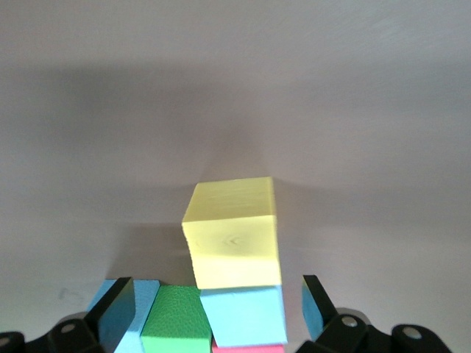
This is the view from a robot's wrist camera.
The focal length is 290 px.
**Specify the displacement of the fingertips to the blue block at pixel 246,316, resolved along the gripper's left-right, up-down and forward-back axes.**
right 2 cm; down 5 cm; forward 5 cm

